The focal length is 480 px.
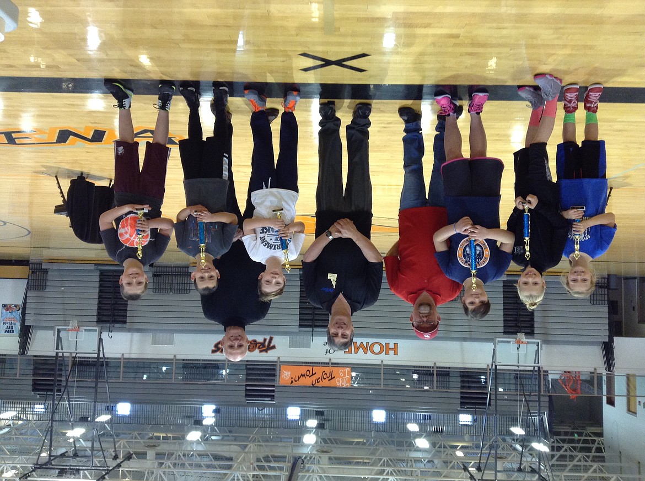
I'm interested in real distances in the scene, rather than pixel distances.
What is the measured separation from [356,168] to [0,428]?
36.4 feet

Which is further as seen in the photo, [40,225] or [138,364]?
[138,364]

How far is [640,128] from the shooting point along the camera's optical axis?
412 cm

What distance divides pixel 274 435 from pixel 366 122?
8.35 m

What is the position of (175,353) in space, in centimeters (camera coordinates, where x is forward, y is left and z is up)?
(1276, 391, -300)

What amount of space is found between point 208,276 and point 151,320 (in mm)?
10070

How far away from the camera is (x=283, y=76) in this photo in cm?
357

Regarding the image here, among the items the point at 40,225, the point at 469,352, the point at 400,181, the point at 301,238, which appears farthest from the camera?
the point at 469,352

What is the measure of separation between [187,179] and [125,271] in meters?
0.90

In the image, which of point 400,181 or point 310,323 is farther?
point 310,323

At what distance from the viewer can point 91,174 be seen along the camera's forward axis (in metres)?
5.80

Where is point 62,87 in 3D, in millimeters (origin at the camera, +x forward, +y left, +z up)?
(3770, 2043, 1198)

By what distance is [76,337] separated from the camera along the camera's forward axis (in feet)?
32.3

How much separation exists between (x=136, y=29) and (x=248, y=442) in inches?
352

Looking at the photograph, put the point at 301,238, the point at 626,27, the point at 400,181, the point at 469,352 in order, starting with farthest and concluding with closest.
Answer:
1. the point at 469,352
2. the point at 400,181
3. the point at 301,238
4. the point at 626,27

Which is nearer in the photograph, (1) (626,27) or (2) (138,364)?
(1) (626,27)

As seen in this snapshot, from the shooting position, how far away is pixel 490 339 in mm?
12438

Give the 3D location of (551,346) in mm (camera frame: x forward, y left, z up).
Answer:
(12359, -5890, -2722)

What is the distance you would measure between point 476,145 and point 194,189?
2.08 m

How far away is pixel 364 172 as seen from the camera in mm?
3781

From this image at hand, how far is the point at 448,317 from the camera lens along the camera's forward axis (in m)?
12.5

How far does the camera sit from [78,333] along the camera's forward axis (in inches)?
390

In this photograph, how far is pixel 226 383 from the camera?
1093cm
